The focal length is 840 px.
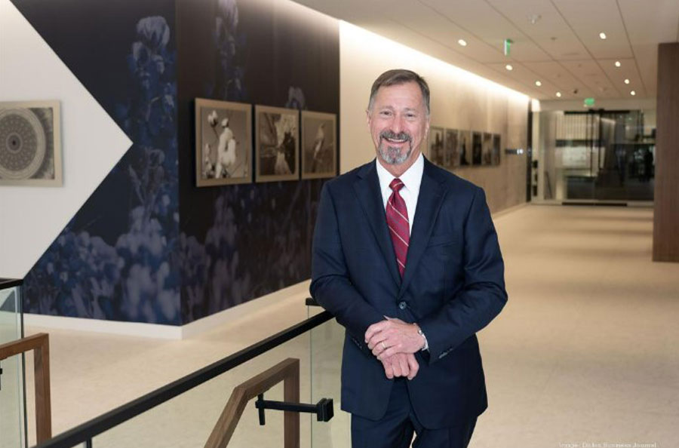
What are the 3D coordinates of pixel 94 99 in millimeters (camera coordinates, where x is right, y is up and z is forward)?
(-2650, 1343, 9109)

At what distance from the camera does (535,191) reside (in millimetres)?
33375

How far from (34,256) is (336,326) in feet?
23.9

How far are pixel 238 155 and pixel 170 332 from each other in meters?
2.23

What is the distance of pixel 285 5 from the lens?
11.1 meters

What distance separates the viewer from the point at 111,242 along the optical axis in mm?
9156

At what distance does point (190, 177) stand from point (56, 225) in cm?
176

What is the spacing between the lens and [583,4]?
11266 millimetres

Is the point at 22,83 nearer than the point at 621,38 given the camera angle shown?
Yes

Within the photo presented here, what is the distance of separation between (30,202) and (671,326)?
747 centimetres

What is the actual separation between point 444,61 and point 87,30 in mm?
11064

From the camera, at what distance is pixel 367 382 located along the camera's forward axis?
8.78 ft

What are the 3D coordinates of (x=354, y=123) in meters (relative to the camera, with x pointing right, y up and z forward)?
(0.24, 1.63, 13.62)

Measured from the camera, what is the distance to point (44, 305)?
966 centimetres

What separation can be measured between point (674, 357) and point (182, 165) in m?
5.29

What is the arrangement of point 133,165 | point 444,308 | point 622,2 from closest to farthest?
1. point 444,308
2. point 133,165
3. point 622,2

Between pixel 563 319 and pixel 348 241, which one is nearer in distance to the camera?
pixel 348 241

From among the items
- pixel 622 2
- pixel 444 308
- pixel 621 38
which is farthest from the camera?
pixel 621 38

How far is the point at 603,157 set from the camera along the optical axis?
32688 mm

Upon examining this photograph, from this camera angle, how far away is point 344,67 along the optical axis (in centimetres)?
1309

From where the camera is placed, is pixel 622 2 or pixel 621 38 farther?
pixel 621 38

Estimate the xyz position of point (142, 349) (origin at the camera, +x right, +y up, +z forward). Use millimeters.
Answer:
(-1968, -1258, 8430)

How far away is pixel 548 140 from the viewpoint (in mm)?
33188
